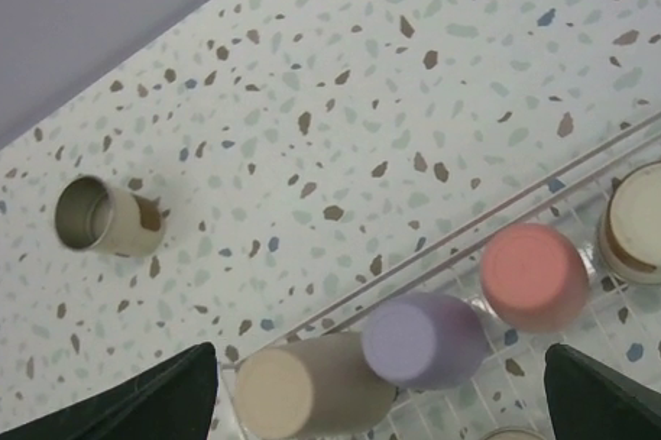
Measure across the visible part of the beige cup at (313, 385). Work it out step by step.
True size ≈ 6.3 cm
Edge pixels: (308, 341), (319, 434)
Size in the image = √((319 - 308)² + (434 - 341)²) = 94 px
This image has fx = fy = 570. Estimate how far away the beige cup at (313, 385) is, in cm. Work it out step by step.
Distance from the camera = focal length × true size / size in the image = 570 × 6.3 / 94 = 38.2 cm
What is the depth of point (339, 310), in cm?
54.9
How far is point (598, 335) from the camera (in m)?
0.472
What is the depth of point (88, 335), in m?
0.646
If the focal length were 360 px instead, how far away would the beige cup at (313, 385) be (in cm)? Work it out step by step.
Distance from the camera = focal length × true size / size in the image = 360 × 6.3 / 94 = 24.1 cm
